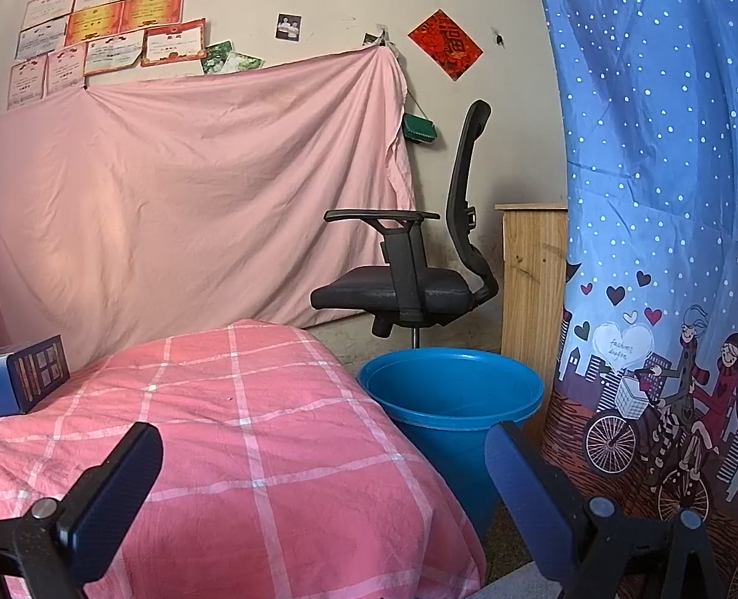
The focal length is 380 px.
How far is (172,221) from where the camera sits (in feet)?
4.052

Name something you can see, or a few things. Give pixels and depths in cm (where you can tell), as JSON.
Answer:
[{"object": "box", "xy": [0, 382], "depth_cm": 26.6}, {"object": "blue bin", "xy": [449, 412]}]

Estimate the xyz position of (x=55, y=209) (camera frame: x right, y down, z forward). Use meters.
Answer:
(-1.165, -0.370, 1.026)

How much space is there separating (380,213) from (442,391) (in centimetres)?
42.9

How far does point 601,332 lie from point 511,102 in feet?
5.641

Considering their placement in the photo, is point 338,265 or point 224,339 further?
point 338,265

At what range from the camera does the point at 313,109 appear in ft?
4.419

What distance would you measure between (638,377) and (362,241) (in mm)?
1186

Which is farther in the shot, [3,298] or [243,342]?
[3,298]

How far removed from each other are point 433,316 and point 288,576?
81.1 centimetres

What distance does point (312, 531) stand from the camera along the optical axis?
200 millimetres

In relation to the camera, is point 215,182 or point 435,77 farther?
point 435,77

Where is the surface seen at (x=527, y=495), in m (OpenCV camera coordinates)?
(0.042, 0.048, 0.080)

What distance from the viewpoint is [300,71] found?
4.285ft

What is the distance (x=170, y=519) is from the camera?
191 millimetres

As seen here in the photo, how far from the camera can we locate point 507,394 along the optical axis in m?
0.546

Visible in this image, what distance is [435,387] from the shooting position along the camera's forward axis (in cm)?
61.8

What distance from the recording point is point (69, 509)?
5.3 centimetres
